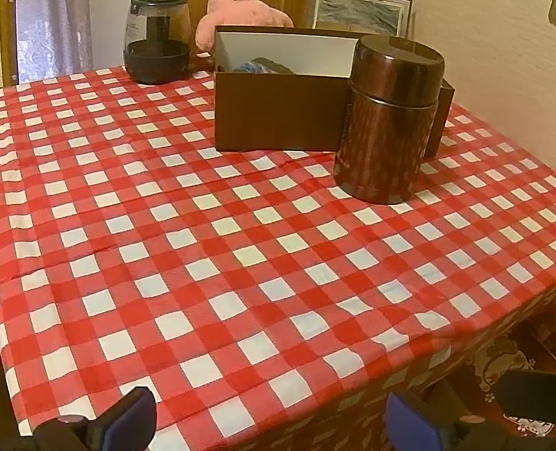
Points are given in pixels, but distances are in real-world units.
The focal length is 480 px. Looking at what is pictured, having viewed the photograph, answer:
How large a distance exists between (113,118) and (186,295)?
41.7 centimetres

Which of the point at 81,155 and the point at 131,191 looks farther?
the point at 81,155

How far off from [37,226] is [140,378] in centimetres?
25.0

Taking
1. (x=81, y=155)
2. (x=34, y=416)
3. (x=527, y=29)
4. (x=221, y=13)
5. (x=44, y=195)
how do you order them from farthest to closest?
1. (x=221, y=13)
2. (x=527, y=29)
3. (x=81, y=155)
4. (x=44, y=195)
5. (x=34, y=416)

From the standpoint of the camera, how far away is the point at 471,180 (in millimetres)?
693

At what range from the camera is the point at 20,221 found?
51.4 cm

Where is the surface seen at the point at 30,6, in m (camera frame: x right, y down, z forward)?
(-0.866, -0.802, 1.426)

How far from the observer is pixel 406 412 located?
0.12 m

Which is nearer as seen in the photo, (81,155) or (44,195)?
(44,195)

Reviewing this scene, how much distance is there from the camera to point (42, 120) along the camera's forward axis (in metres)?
0.72

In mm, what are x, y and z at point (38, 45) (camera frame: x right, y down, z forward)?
(-867, -683, 1531)

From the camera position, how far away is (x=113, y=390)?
1.182ft

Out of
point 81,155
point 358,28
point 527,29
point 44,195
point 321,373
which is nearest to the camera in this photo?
point 321,373

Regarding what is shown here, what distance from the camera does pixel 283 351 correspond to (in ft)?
1.36

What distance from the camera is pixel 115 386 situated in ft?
1.19

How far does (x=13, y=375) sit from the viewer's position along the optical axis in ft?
1.17

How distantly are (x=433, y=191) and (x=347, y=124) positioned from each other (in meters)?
0.17

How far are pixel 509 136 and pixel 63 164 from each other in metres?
0.78

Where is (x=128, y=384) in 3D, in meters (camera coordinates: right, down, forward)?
(-0.123, 0.129, 0.367)

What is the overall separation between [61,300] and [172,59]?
1.842ft

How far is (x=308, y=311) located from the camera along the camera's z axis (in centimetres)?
45.6

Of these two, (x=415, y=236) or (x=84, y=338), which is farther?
(x=415, y=236)
